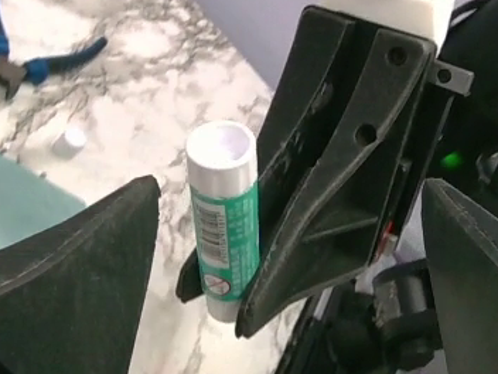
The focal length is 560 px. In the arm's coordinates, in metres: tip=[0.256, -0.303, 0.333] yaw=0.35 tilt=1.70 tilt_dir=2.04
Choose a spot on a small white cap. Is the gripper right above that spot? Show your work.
Small white cap: at (70, 143)
Going straight down, the gripper lands at: (237, 230)
Gap right in the picture ≈ -0.004 m
Gap up in the picture ≈ 0.248 m
Picture right, in the arm's axes = (cos(yaw), sin(yaw)) = (cos(0.35), sin(0.35)) = (0.939, 0.343)
Picture up, in the arm's axes = (-sin(yaw), cos(yaw)) = (-0.343, 0.939)
Move = gap right × picture right + gap up × picture up = -0.004 × (0.939, 0.343) + 0.248 × (-0.343, 0.939) = (-0.089, 0.231) m
Goal = tip + move = (0.256, -0.303) + (-0.089, 0.231) = (0.167, -0.072) m
Distance to move = √((-0.089)² + 0.231²) = 0.248 m
Lined up (within 0.02 m)? 0.248 ≥ 0.02, so no
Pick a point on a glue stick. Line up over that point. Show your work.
Glue stick: at (219, 146)
Going straight down, the gripper lands at: (237, 230)
Gap right in the picture ≈ -0.020 m
Gap up in the picture ≈ 0.008 m
Picture right, in the arm's axes = (cos(yaw), sin(yaw)) = (cos(0.35), sin(0.35)) = (0.939, 0.343)
Picture up, in the arm's axes = (-sin(yaw), cos(yaw)) = (-0.343, 0.939)
Move = gap right × picture right + gap up × picture up = -0.020 × (0.939, 0.343) + 0.008 × (-0.343, 0.939) = (-0.022, 0.001) m
Goal = tip + move = (0.256, -0.303) + (-0.022, 0.001) = (0.234, -0.302) m
Distance to move = √((-0.022)² + 0.001²) = 0.022 m
Lined up before moving (within 0.02 m)? 0.022 ≥ 0.02, so no
